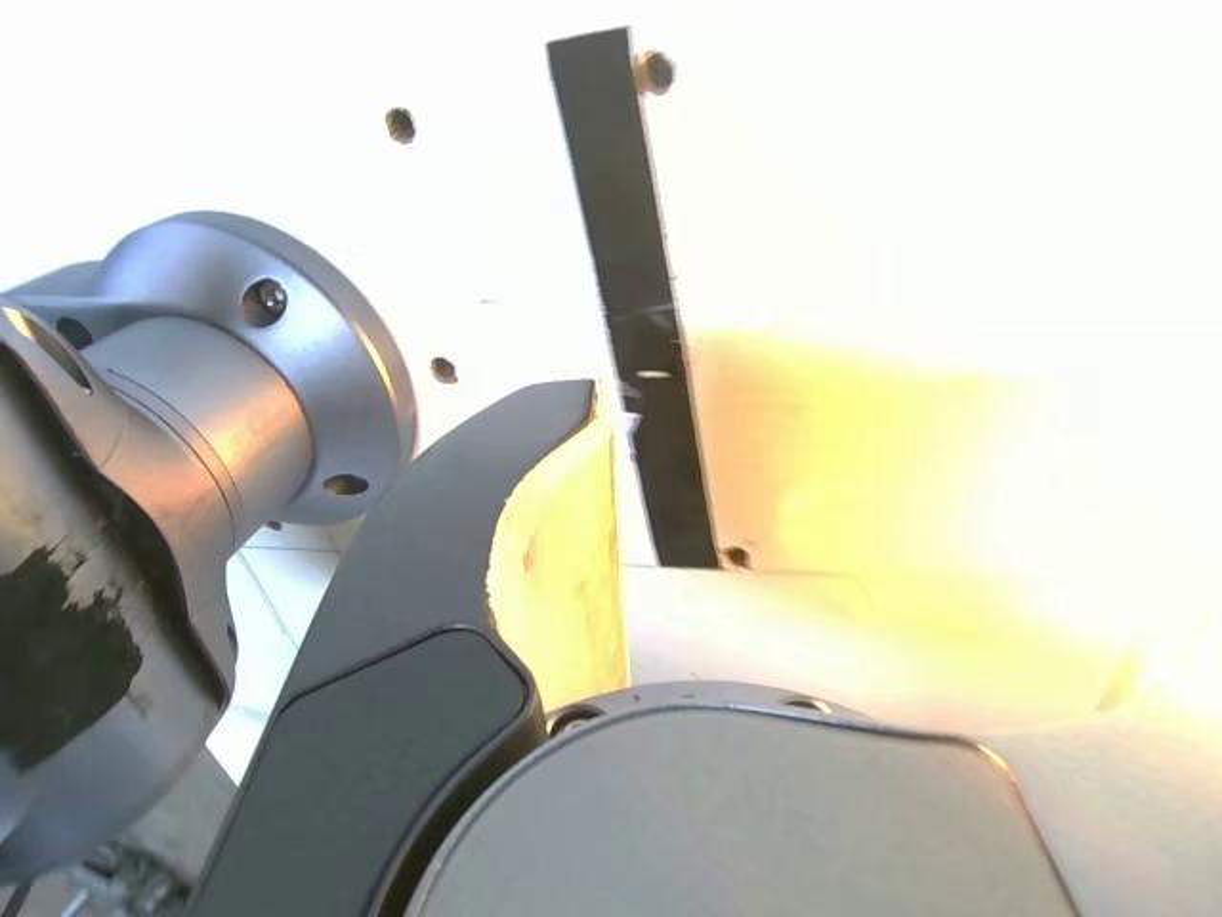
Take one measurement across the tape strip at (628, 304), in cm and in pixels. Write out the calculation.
True span ≈ 1.8 cm
Endpoints: (603, 309), (673, 297)
Span in the image = √((673 - 603)² + (309 - 297)²) = 71 px
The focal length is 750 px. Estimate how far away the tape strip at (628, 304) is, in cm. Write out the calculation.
Distance = focal length · true span / span in the image = 750 · 1.8 / 71 = 19.0 cm
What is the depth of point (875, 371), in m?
0.183
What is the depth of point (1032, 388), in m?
0.175
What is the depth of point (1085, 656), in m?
0.214
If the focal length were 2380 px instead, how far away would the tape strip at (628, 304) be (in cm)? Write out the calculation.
Distance = focal length · true span / span in the image = 2380 · 1.8 / 71 = 60.3 cm
